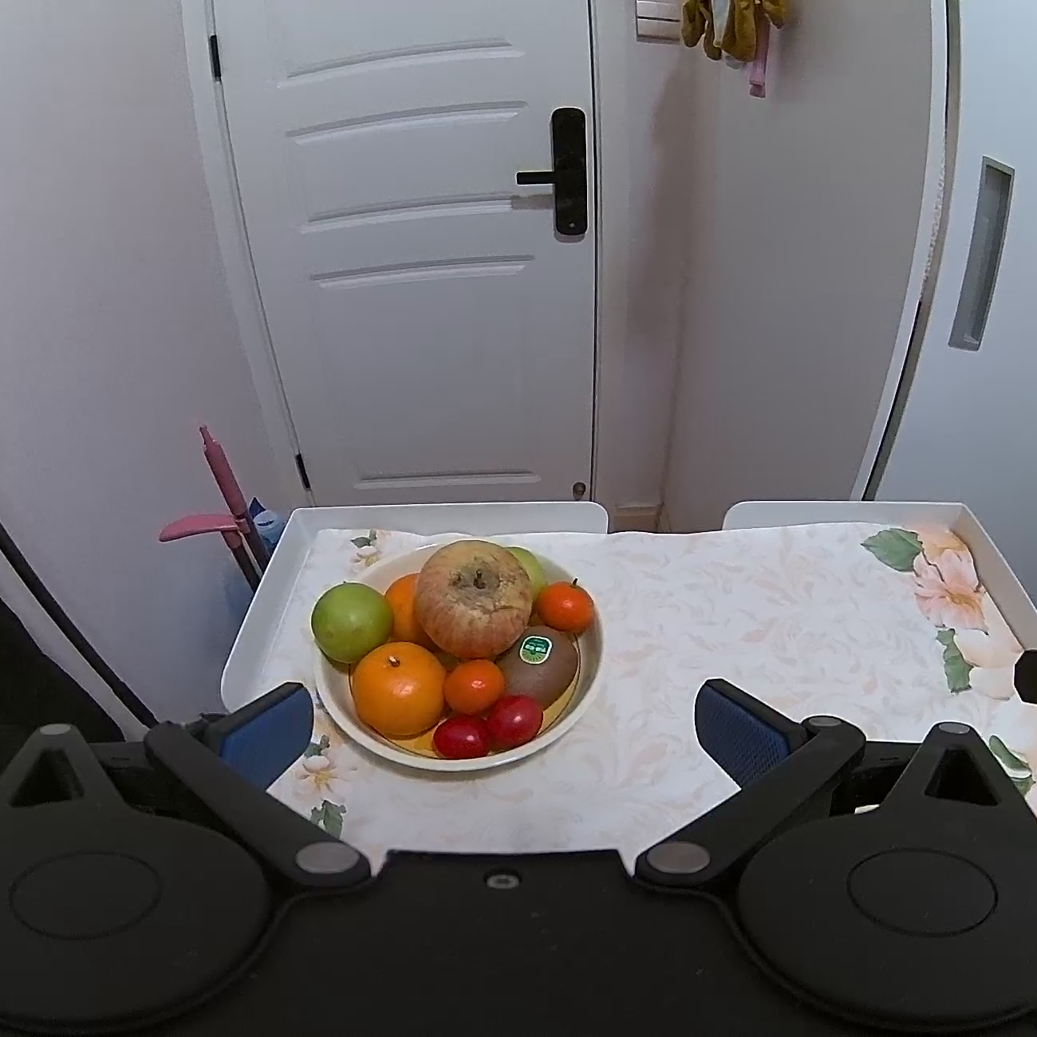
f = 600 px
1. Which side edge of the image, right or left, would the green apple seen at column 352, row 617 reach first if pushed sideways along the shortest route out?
left
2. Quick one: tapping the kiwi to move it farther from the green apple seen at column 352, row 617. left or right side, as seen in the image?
left
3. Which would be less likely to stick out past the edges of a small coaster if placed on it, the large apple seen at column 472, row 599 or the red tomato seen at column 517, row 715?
the red tomato
